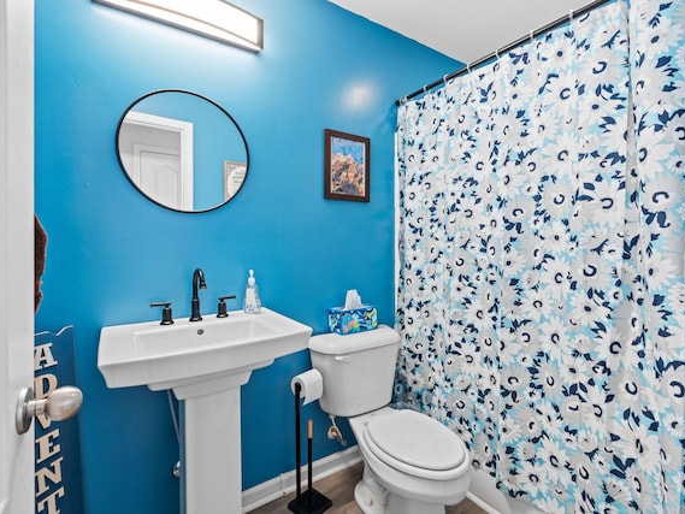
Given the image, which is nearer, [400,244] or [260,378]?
[260,378]

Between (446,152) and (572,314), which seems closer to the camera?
(572,314)

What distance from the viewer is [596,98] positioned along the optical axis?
3.75ft

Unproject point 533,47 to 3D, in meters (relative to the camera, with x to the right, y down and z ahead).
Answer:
(0.77, -0.84, 1.33)

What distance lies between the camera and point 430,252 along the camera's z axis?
1838mm

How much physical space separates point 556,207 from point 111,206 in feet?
5.57

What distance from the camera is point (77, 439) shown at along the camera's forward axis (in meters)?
1.25

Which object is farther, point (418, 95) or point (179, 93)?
point (418, 95)

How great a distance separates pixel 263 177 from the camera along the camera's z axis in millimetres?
1615

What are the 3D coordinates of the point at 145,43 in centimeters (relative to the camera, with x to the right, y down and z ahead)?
(-78, -84, 135)

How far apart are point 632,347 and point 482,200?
31.0 inches

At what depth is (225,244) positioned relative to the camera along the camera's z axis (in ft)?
5.03

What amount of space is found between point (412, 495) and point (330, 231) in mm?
1216

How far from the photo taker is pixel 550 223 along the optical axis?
1290 millimetres

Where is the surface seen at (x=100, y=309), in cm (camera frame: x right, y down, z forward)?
(-90, 20, 129)

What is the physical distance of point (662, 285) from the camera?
38.1 inches

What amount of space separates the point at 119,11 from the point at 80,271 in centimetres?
100

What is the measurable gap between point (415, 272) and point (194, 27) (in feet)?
5.09

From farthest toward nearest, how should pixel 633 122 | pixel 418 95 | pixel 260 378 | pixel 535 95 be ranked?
pixel 418 95 → pixel 260 378 → pixel 535 95 → pixel 633 122

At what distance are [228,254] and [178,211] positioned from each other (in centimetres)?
27

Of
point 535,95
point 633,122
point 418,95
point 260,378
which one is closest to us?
point 633,122

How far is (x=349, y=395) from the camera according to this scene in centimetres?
163

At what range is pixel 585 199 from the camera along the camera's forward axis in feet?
3.87
